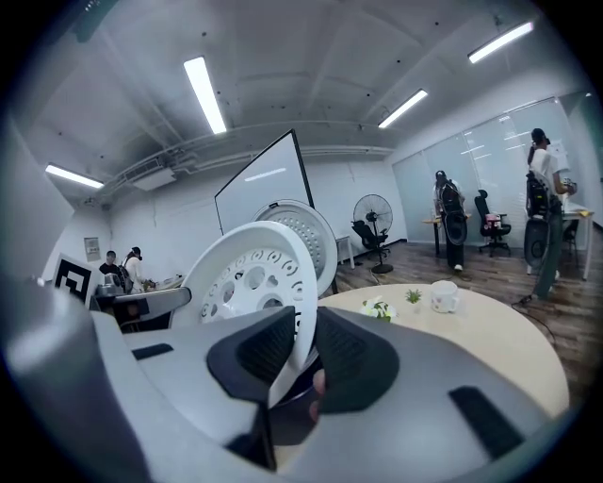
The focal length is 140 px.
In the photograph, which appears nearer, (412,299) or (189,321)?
(189,321)

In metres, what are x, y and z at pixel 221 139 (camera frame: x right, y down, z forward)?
(-1.700, -1.991, 2.248)

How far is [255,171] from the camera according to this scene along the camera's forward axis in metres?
0.926

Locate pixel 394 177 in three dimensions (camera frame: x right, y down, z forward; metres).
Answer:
(2.700, -1.873, 3.781)

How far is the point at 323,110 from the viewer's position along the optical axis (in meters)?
2.716

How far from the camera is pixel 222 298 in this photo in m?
0.175

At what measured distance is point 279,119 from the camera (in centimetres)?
272.8

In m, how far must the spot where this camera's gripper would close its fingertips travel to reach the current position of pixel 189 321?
0.183

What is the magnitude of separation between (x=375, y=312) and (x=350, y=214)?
3389 mm

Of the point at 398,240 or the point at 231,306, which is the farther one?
the point at 398,240

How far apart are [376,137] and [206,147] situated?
4563 millimetres

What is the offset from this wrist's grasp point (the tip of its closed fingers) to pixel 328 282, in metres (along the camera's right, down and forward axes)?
(0.056, 0.046, 0.203)

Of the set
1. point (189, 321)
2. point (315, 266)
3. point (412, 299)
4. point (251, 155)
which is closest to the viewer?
point (189, 321)

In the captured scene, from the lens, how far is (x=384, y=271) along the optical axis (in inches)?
92.84

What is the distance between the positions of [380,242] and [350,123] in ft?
8.904

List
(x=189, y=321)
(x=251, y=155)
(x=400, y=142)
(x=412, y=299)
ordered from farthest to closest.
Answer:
(x=400, y=142) > (x=251, y=155) > (x=412, y=299) > (x=189, y=321)

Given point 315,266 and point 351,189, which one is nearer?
point 315,266

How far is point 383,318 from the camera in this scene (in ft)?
1.070

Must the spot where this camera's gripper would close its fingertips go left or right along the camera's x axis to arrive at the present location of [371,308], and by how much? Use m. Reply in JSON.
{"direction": "right", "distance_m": 0.194}

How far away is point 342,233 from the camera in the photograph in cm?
345.5

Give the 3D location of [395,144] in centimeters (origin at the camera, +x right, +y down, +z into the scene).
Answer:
(257.4, -272.9, 329.1)

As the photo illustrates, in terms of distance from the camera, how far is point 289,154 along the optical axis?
74.3 cm

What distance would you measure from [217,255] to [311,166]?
141.89 inches

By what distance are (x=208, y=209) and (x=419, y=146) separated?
17.256ft

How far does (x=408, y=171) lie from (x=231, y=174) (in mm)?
4538

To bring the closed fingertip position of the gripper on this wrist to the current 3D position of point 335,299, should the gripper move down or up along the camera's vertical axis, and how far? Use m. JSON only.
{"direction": "down", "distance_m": 0.270}

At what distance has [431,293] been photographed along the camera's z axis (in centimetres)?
39.7
